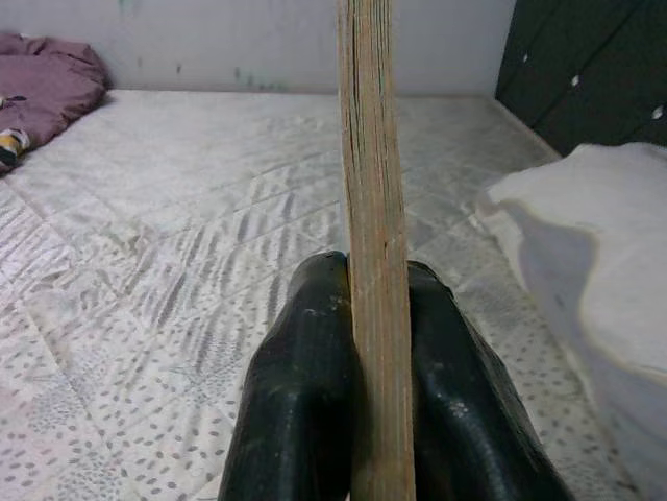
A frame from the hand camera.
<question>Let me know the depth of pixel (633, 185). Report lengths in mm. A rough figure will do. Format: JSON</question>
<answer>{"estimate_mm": 533}</answer>
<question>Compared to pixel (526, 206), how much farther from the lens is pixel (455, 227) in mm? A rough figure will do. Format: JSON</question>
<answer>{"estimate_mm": 138}</answer>
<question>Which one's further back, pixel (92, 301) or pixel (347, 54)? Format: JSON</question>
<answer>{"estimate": "pixel (92, 301)"}</answer>
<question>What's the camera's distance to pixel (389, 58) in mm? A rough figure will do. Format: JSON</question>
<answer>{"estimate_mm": 77}</answer>
